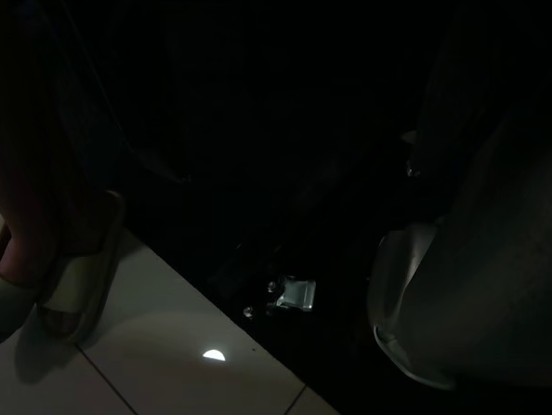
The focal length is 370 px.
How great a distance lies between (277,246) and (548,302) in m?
0.442

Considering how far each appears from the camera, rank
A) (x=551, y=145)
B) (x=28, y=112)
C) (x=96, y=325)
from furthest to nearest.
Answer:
(x=96, y=325) > (x=28, y=112) > (x=551, y=145)

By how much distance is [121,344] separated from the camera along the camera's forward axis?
1.789ft

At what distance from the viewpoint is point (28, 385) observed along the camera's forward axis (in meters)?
0.538

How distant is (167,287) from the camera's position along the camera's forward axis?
57.4cm

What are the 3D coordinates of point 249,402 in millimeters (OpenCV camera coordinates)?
(-36, 265, 489)

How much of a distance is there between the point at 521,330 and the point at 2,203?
543 millimetres

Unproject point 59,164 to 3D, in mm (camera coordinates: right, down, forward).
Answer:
(-293, -59, 494)

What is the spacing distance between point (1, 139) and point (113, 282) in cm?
27.0

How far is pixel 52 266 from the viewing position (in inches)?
21.31

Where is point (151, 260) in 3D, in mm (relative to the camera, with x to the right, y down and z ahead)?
(-203, 86, 597)

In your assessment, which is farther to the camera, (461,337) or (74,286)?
(74,286)

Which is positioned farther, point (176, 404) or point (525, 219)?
point (176, 404)

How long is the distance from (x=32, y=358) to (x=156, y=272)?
23.0cm

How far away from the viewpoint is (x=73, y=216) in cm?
53.8

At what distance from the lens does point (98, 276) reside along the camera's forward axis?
0.568 m

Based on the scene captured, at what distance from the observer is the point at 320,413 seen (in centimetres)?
47.2

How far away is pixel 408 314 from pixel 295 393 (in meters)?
0.320

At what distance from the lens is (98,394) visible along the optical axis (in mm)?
519

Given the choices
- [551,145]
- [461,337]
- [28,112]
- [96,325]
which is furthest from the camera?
[96,325]

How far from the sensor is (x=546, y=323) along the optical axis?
13.4 centimetres

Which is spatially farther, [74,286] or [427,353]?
[74,286]

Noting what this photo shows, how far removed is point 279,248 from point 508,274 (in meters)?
0.426
